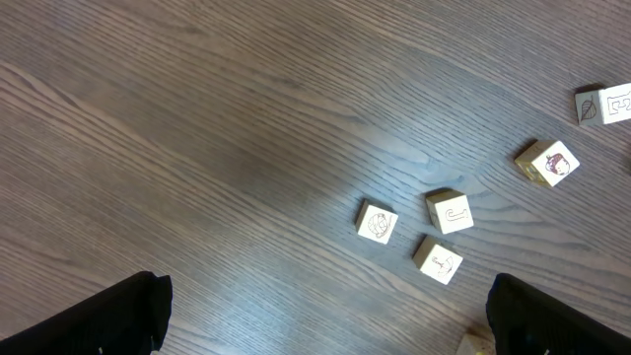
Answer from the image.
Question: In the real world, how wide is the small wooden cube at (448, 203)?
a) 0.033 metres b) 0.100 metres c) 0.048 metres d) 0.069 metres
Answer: a

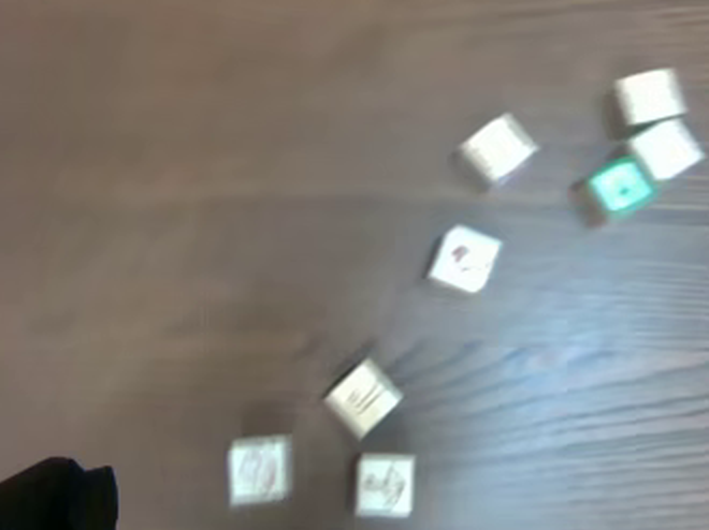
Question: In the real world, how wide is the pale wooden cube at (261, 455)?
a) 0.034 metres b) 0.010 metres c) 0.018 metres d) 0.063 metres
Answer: a

